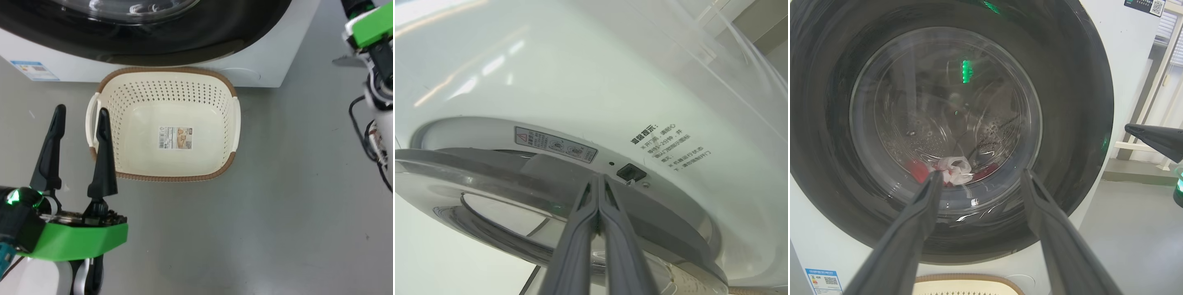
**If I'm looking through this camera, how far away is the clothes located at (x=954, y=168)? Tell me briefly.**
44.6 cm.

**Where along the depth axis is the washing machine door located at (x=822, y=143), counting from the camera? Tell me briefly.**
Roughly 27.8 cm from the viewpoint.

**At what distance from the camera does point (x=1150, y=69) appear? Tell me briefly.**
Around 135.2 cm.

